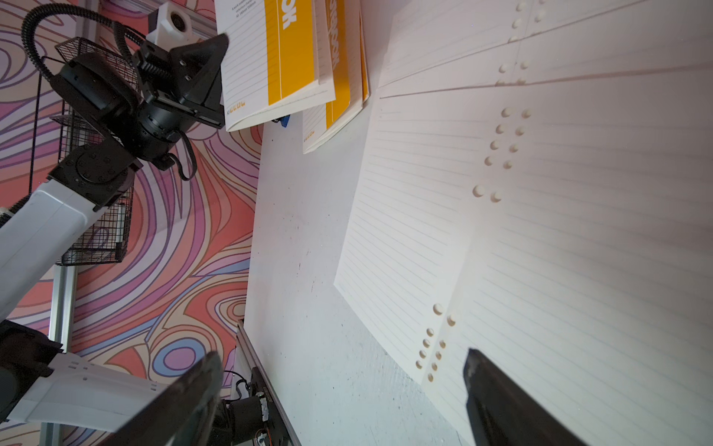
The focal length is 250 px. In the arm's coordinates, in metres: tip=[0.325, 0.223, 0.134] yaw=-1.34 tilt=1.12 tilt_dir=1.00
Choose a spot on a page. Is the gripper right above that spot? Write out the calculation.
Page: at (583, 302)
Where the gripper would land: (496, 335)
Error right in the picture ≈ 0.046 m
Error up in the picture ≈ 0.021 m
Picture right, in the arm's axes = (cos(yaw), sin(yaw)) = (cos(-1.34), sin(-1.34)) = (0.229, -0.973)
Picture up, in the arm's axes = (-sin(yaw), cos(yaw)) = (0.973, 0.229)
Move = error right * picture right + error up * picture up = 0.046 * (0.229, -0.973) + 0.021 * (0.973, 0.229) = (0.031, -0.040) m
New position = tip + move = (0.325, 0.223) + (0.031, -0.040) = (0.356, 0.183) m
Distance to move = sqrt(0.031^2 + (-0.040)^2) = 0.051 m
Lined up (within 0.02 m)? 0.051 >= 0.02, so no
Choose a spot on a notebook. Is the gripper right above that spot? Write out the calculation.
Notebook: at (276, 67)
Where the gripper would land: (496, 335)
Error right in the picture ≈ -0.123 m
Error up in the picture ≈ 0.221 m
Picture right, in the arm's axes = (cos(yaw), sin(yaw)) = (cos(-1.34), sin(-1.34)) = (0.229, -0.973)
Picture up, in the arm's axes = (-sin(yaw), cos(yaw)) = (0.973, 0.229)
Move = error right * picture right + error up * picture up = -0.123 * (0.229, -0.973) + 0.221 * (0.973, 0.229) = (0.187, 0.170) m
New position = tip + move = (0.325, 0.223) + (0.187, 0.170) = (0.512, 0.393) m
Distance to move = sqrt(0.187^2 + 0.170^2) = 0.253 m
Lined up (within 0.02 m)? 0.253 >= 0.02, so no
